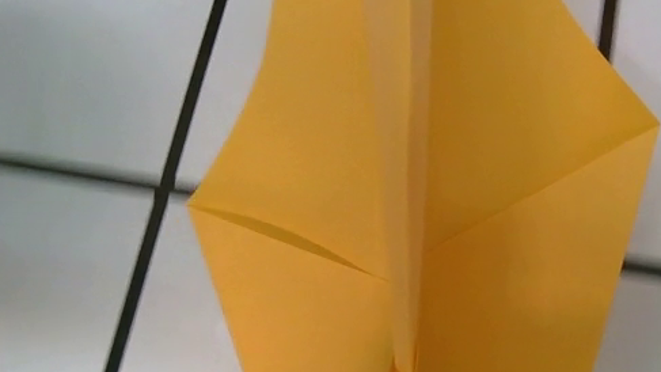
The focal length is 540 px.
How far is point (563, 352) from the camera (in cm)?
11.3
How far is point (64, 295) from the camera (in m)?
0.129
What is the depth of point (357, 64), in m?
0.134
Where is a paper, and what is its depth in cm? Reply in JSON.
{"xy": [416, 202], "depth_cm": 12.5}
